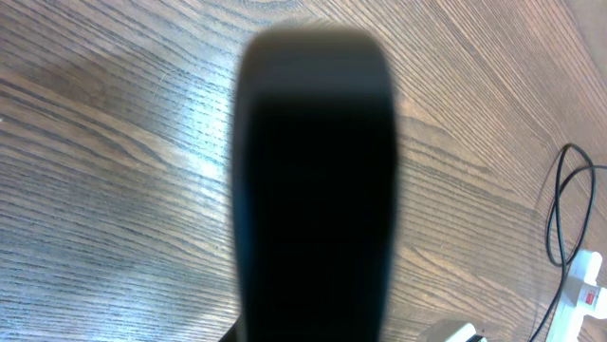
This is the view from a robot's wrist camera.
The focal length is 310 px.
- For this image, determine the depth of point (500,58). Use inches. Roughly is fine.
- The camera is 13 inches from point (500,58).
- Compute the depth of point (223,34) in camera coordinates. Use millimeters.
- Around 188 millimeters.
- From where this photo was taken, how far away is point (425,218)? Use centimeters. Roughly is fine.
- Somewhere near 31 centimeters.
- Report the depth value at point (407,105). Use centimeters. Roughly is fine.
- 28 centimeters or so.
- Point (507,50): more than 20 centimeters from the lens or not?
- Yes
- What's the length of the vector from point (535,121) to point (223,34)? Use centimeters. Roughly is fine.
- About 42 centimeters.
